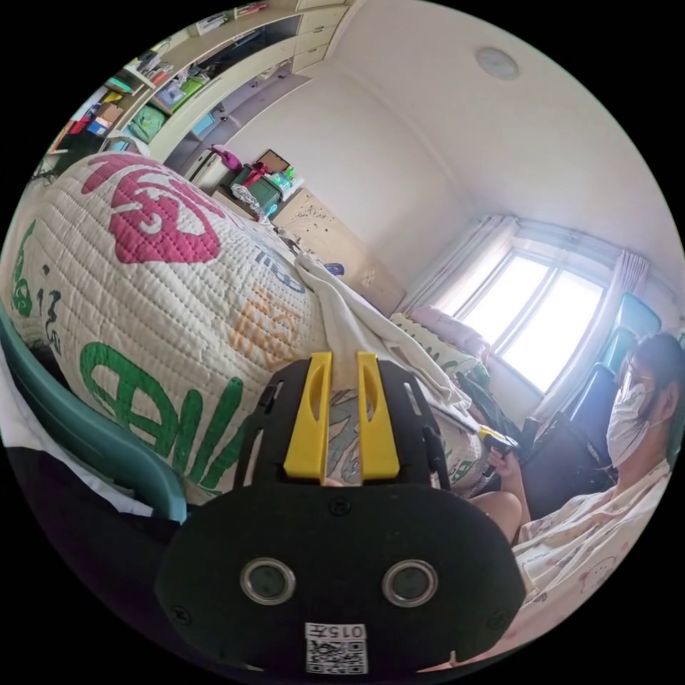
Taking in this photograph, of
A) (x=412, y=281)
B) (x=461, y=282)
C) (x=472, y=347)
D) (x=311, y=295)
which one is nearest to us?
(x=311, y=295)

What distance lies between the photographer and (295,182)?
7.384ft

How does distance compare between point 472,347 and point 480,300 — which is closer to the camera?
point 472,347

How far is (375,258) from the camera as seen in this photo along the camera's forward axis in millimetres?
3283

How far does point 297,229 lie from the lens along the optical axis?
2.65 metres

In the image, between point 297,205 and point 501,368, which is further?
point 297,205

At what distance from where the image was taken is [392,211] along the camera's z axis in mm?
2889

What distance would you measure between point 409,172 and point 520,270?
2506mm

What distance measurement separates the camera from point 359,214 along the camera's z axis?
9.295ft

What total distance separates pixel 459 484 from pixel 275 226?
3.08 m

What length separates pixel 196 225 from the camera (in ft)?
0.62

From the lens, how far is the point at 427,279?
3296 millimetres

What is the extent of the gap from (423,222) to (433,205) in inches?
16.45

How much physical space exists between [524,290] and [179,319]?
3.70 metres

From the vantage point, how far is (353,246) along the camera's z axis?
307.1 cm

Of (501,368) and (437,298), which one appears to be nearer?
(501,368)

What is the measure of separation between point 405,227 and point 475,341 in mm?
2476

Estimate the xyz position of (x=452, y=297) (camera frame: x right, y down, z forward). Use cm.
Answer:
(164.9, -80.3, 285.0)

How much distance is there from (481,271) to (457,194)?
1.71 meters

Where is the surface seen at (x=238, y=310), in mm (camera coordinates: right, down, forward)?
(-135, -48, 227)

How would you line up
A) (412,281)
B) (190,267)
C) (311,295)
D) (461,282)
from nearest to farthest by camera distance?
1. (190,267)
2. (311,295)
3. (461,282)
4. (412,281)

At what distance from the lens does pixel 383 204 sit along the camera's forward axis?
2.80m

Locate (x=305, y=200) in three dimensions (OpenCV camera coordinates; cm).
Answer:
(-62.8, -220.9, 248.6)
